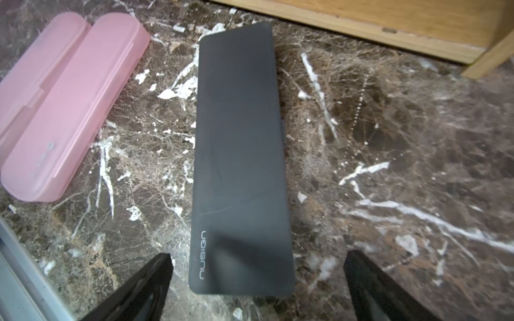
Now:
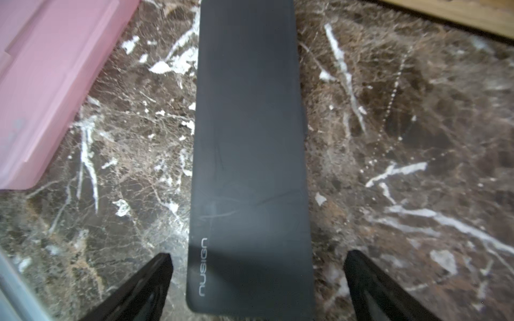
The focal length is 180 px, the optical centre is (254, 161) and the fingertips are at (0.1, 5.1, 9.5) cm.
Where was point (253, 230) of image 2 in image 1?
[243, 222]
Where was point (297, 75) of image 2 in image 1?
[276, 97]
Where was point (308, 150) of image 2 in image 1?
[290, 156]
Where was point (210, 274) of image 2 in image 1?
[208, 261]
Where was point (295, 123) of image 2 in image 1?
[276, 135]
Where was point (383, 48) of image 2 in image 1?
[349, 70]
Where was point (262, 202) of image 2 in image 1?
[249, 200]
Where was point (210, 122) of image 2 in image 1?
[207, 137]
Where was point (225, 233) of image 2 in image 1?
[220, 226]
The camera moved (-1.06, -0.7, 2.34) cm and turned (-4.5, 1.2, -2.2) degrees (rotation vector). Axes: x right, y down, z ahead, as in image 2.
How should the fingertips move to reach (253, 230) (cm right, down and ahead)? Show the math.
In image 1: (243, 222)
Lens distortion: small
With the camera's turn undone = (243, 222) rotated by (4.5, -1.2, 2.2) degrees = (237, 206)
Parallax in y = 206 - 230 = -24 px
Pixels from centre = 206 - 161 = 45 px
Depth = (focal length * move down - pixels from centre * move ahead) / parallax = (180 * (-0.7) - 45 * 2.34) / (-24) = (-126 - 105.3) / (-24) = -231.3 / (-24) = 9.6 cm
Right of the camera: about -0.1 cm
Down from the camera: about 3.5 cm
From the fingertips = (right, down, depth) - fingertips = (-0.1, 3.5, 9.6) - (0.1, 5.1, 9.5) = (-0.2, -1.6, 0.1) cm
Would closing now pinch that exact spot? maybe
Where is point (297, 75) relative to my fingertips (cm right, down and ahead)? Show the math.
In image 1: (276, 97)
Lens distortion: small
With the camera's turn undone = (276, 97) rotated by (4.5, -1.2, 2.2) degrees = (276, 82)
Parallax in x = 276 - 297 = -21 px
Pixels from centre = 276 - 254 = 22 px
Depth = (focal length * move right - pixels from centre * move ahead) / parallax = (180 * (-1.06) - 22 * 2.34) / (-21) = (-190.8 - 51.48) / (-21) = -242.28 / (-21) = 11.5 cm
Right of the camera: about 2.7 cm
Down from the camera: about -5.1 cm
From the fingertips = (right, down, depth) - fingertips = (2.7, -5.1, 11.5) - (0.1, 5.1, 9.5) = (2.6, -10.2, 2.0) cm
Would closing now pinch that exact spot? no
